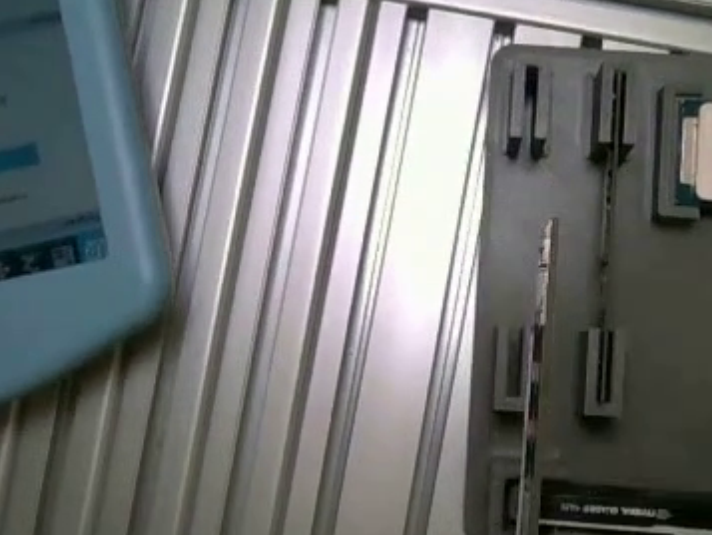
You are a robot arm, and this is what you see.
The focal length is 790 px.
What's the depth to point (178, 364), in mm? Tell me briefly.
The distance between the lens and point (178, 364) is 350 millimetres.

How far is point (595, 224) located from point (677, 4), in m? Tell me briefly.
As the crow flies, point (595, 224) to point (677, 4) is 0.110 metres.

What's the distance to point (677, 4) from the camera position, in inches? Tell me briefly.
Point (677, 4) has a depth from the camera of 13.8 inches.

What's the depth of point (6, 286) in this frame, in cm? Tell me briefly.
Point (6, 286) has a depth from the camera of 32.5 centimetres.

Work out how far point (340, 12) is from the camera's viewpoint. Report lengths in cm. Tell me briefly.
The range from the camera to point (340, 12) is 36.7 centimetres.

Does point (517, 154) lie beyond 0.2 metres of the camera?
yes

